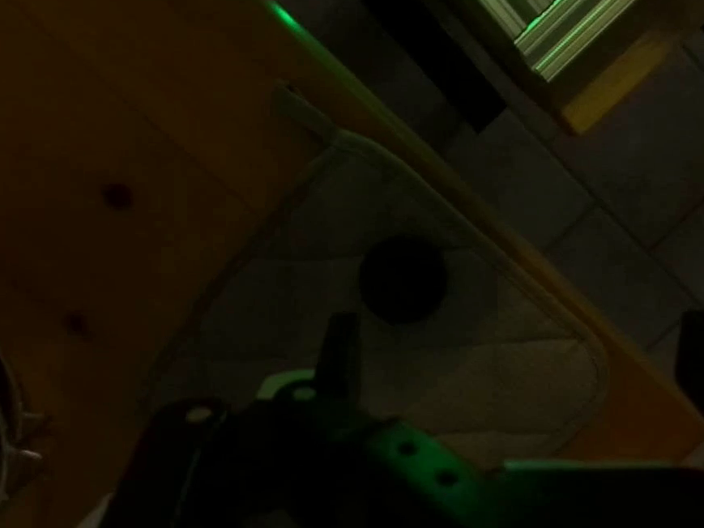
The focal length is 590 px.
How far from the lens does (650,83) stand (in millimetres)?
1085

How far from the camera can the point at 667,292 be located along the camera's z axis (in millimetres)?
1181

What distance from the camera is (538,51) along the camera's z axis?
38.1 cm

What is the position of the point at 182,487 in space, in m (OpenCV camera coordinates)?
(-0.025, 0.033, 0.092)

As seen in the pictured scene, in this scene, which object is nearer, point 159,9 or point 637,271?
point 159,9

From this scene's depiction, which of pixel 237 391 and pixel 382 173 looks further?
pixel 237 391

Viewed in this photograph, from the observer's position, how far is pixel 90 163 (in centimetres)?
32.4

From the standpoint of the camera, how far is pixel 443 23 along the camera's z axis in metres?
1.10

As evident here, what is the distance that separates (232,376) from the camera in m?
0.34

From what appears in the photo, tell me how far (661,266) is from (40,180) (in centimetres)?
116.0

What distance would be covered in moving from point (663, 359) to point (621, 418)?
1024mm

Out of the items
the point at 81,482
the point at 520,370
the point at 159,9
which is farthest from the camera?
the point at 81,482

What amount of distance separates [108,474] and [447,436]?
202 mm

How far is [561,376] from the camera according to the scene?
0.32m

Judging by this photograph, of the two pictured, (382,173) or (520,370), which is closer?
(382,173)

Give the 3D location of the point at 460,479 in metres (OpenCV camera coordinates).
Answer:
(0.016, 0.031, 0.084)

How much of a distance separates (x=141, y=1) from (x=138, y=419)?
227 mm

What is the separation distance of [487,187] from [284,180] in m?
0.90

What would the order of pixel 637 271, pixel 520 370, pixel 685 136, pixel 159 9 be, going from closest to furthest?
1. pixel 159 9
2. pixel 520 370
3. pixel 685 136
4. pixel 637 271

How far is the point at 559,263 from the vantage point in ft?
3.89

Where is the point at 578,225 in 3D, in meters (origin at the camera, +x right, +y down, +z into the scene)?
(0.457, -0.078, 1.163)

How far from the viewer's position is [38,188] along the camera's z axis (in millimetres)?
331

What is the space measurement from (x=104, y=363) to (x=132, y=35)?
0.18 m
